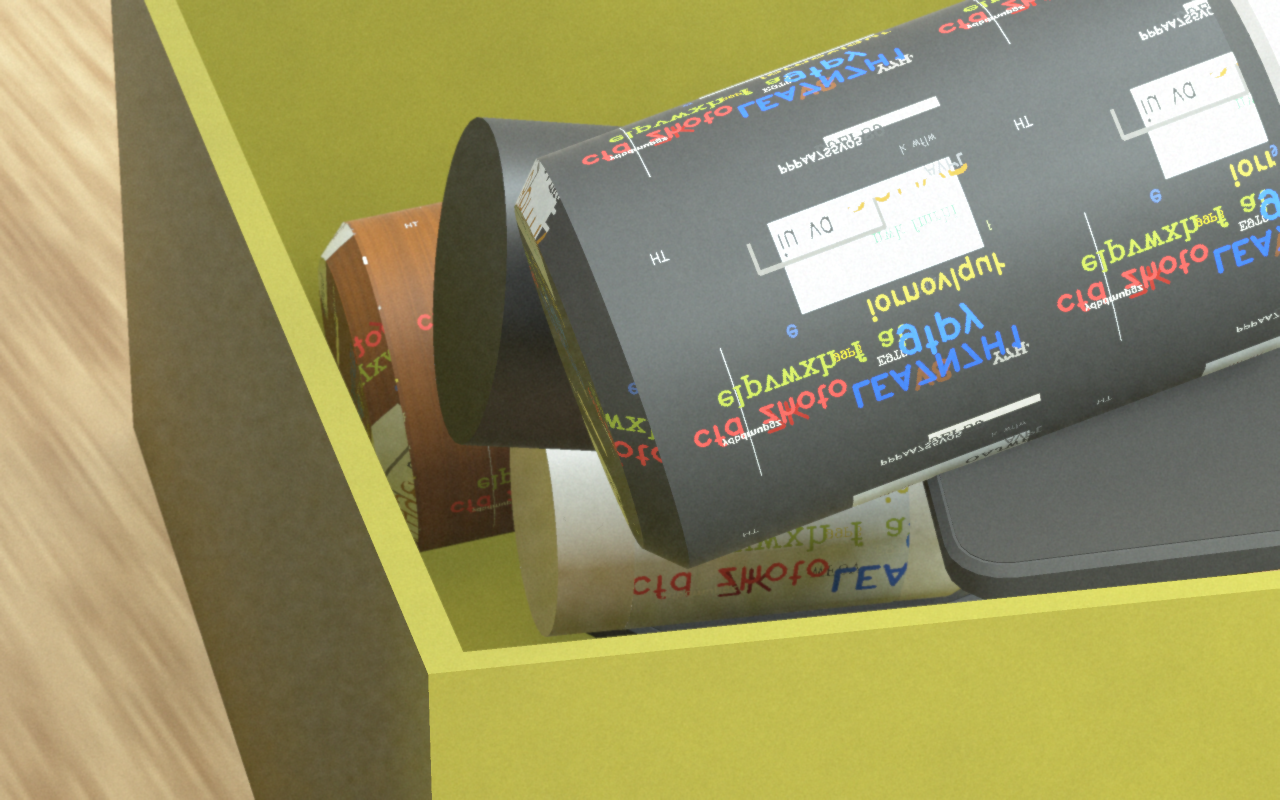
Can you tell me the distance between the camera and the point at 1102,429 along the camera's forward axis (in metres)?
0.85

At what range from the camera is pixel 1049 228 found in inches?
32.18

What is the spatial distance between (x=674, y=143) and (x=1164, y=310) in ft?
0.28

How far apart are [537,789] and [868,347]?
0.13 m

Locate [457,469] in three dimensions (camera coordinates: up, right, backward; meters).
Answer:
(-0.014, -0.037, -1.007)

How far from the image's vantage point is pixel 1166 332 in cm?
83.0

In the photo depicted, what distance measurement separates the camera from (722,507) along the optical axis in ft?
2.71

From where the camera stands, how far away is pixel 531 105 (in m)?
1.10

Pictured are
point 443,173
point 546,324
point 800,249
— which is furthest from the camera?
point 443,173

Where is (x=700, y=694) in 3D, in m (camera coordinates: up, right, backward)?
(-0.042, 0.009, -0.719)

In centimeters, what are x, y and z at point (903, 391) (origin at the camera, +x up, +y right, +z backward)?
(0.1, 4.3, -82.1)

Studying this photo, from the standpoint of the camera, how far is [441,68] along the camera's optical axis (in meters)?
1.09

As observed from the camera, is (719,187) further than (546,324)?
No

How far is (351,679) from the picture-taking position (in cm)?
79.0

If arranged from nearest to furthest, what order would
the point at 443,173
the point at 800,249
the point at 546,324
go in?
the point at 800,249
the point at 546,324
the point at 443,173

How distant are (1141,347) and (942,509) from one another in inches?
1.71

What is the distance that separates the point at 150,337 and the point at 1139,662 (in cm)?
37.5

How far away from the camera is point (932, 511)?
846 millimetres

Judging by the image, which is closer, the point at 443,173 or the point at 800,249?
the point at 800,249

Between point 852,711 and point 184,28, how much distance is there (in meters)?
0.32

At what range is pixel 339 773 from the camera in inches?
32.10

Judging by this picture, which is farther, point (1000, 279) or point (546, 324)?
point (546, 324)

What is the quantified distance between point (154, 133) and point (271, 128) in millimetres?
80
